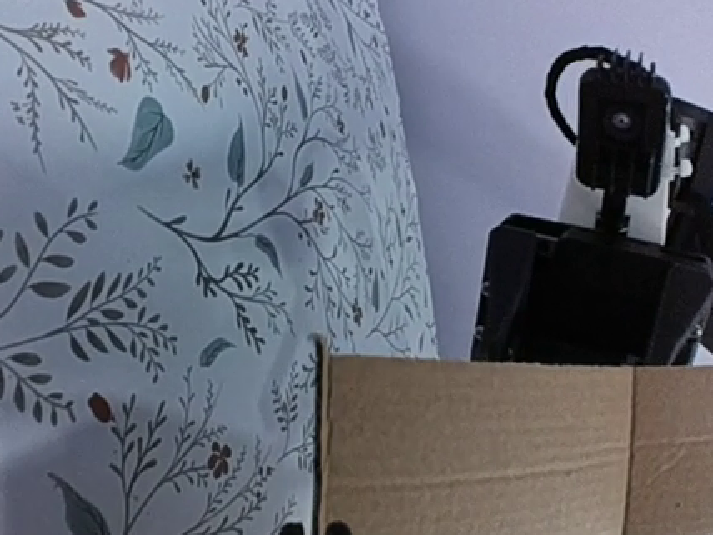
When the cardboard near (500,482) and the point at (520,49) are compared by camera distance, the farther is the point at (520,49).
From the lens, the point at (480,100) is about 627 millimetres away.
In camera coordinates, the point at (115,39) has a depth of 159 millimetres.
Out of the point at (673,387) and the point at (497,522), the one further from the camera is the point at (673,387).
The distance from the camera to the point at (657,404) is 133 millimetres.
